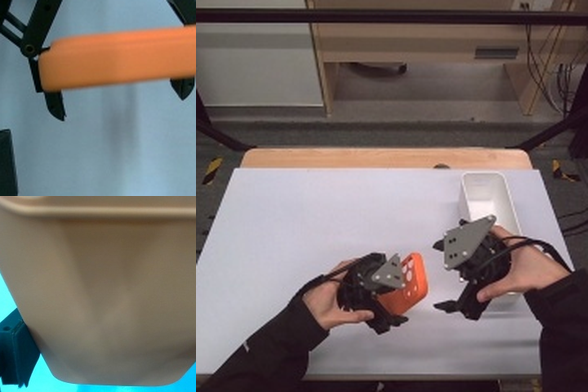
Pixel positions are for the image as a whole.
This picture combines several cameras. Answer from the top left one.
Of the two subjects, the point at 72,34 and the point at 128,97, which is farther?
the point at 72,34

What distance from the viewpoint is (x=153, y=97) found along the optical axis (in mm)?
278

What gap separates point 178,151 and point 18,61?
0.169m

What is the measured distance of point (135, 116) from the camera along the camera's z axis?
10.62 inches

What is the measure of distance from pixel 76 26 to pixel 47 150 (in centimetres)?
12.9

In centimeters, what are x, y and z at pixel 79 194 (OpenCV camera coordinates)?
(-1.4, 7.8, 23.9)

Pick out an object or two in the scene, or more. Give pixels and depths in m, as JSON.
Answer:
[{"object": "orange lid", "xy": [151, 55], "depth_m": 0.085}]

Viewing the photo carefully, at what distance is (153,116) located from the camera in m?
0.271

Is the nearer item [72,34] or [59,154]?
[59,154]

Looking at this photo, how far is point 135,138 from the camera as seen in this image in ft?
0.856

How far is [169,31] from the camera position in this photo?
88mm

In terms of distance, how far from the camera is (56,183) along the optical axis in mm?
242

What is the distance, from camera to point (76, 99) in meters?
0.273

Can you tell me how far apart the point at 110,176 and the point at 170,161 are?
55 mm

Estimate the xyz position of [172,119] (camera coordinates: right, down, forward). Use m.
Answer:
(0.070, 0.020, 0.270)

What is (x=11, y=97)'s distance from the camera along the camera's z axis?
27.1 cm

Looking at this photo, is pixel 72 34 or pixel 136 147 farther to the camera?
pixel 72 34

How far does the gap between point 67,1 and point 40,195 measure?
0.636ft
